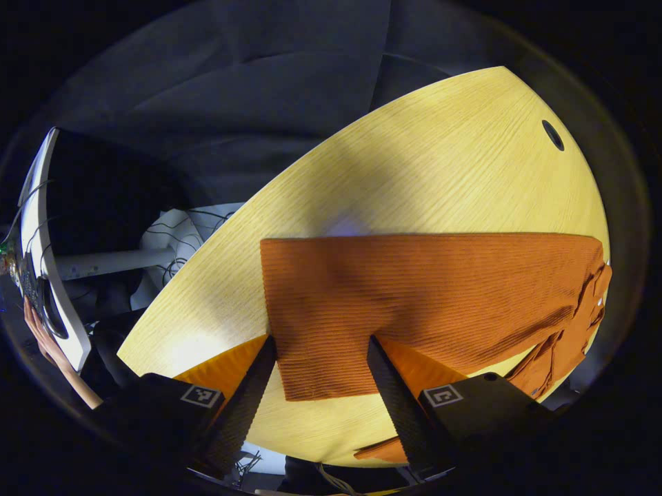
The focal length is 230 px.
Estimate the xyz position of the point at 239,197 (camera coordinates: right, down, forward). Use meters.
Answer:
(-0.314, -0.200, 0.698)

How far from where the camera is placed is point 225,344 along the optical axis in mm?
119

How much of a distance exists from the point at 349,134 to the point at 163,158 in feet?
2.088

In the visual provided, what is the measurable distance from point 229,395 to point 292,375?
64mm

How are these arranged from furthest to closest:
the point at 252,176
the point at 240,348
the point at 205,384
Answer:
the point at 252,176 > the point at 240,348 > the point at 205,384

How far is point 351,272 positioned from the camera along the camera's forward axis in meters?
0.122

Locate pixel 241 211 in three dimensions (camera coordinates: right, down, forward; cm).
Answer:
(-5.1, -2.4, 11.6)

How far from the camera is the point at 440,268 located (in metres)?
0.125

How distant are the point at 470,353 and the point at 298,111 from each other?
1.882 feet

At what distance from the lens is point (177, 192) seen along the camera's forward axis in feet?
2.024

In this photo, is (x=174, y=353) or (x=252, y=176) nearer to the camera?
(x=174, y=353)

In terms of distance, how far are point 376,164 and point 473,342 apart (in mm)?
159

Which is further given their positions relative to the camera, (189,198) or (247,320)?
(189,198)

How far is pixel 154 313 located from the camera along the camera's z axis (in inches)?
4.40

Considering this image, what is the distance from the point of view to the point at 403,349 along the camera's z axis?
0.350 ft

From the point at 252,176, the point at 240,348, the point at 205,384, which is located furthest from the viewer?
the point at 252,176

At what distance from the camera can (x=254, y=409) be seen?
7.8 centimetres

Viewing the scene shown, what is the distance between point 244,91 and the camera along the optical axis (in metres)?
0.310

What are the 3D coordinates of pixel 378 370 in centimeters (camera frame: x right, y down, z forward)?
(2.7, 7.7, 10.3)

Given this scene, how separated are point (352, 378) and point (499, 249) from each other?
0.147 meters

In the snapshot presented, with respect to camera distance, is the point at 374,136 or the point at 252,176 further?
the point at 252,176

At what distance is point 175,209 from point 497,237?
879mm

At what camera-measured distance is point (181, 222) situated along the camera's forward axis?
2.151 ft
